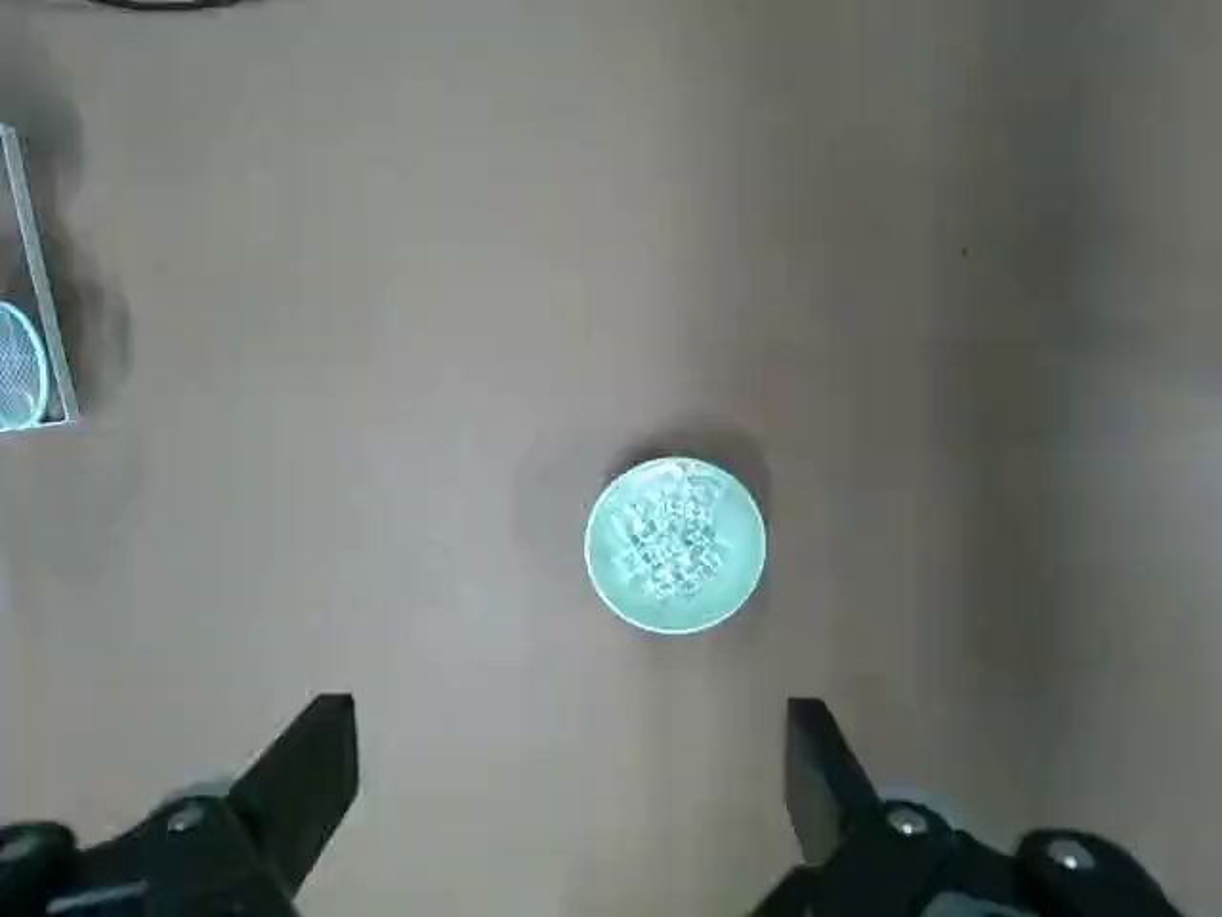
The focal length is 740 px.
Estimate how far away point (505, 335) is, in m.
0.587
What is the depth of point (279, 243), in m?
0.580
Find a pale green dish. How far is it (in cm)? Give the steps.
Position in the image: (676, 539)
Endpoints: (585, 545), (764, 545)
Apparent size = 764 - 585 = 179 px
Physical size ≈ 13.8 cm
Distance from the camera = focal length * physical size / apparent size = 740 * 13.8 / 179 = 57.1 cm
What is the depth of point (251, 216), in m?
0.577
